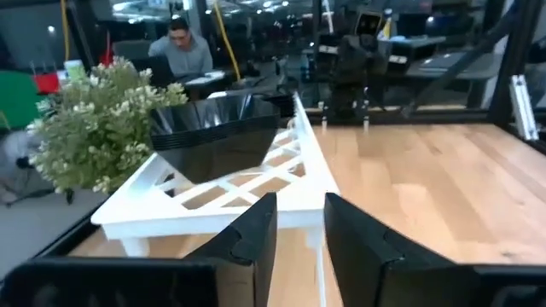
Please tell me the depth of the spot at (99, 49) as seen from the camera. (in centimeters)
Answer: The spot at (99, 49) sits about 363.9cm away.
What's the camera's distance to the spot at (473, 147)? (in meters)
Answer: The camera is 0.557m from the spot at (473, 147).
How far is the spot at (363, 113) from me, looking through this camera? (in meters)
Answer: The depth is 0.719m.
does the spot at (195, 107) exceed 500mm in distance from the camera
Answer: no
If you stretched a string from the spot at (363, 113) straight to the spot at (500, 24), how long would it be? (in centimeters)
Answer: Close to 33.7cm.
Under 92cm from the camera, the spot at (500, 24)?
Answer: yes
